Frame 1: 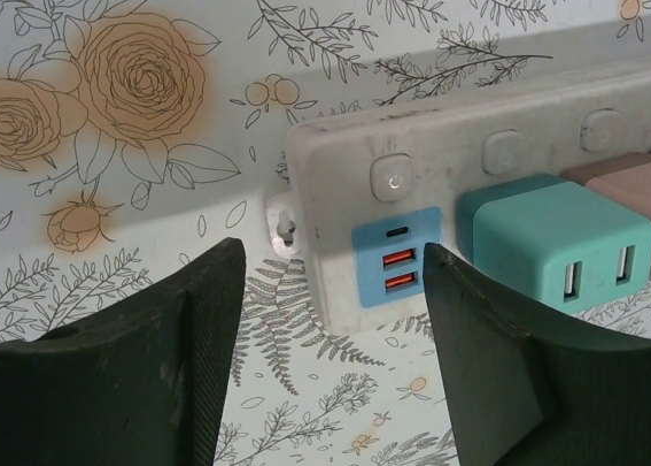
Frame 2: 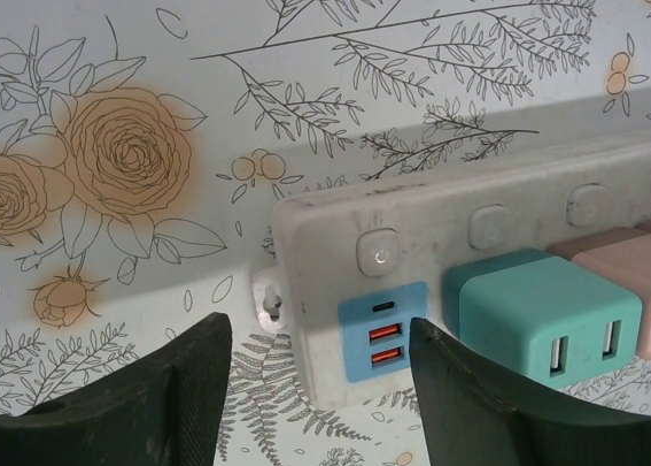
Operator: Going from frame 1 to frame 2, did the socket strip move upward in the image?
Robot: no
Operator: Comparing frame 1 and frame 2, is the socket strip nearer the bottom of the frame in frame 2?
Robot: yes
